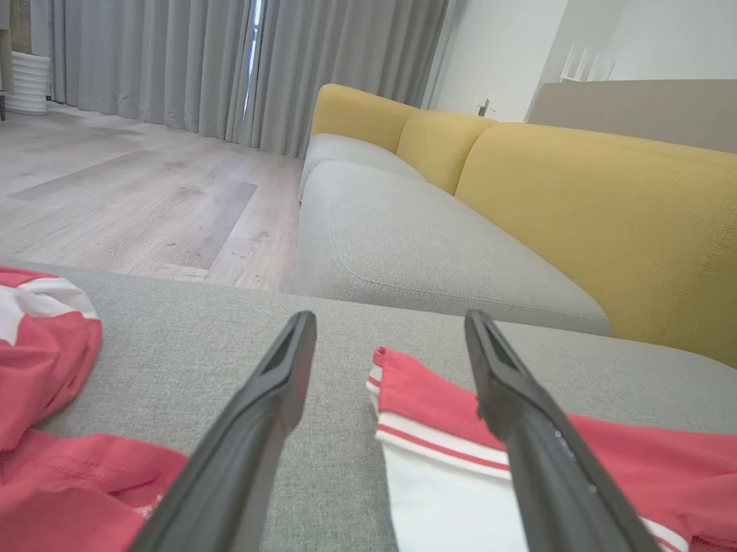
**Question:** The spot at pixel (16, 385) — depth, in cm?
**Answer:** 15.9 cm.

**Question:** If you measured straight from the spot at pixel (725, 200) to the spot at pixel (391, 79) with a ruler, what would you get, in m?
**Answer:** 3.171 m.

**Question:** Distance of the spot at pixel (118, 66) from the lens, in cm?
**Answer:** 299.7 cm.

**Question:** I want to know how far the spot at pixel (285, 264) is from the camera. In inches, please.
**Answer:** 51.5 in.

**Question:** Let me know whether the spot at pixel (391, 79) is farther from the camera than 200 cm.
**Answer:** Yes.

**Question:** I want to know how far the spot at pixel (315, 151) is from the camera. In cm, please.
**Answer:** 182.8 cm.

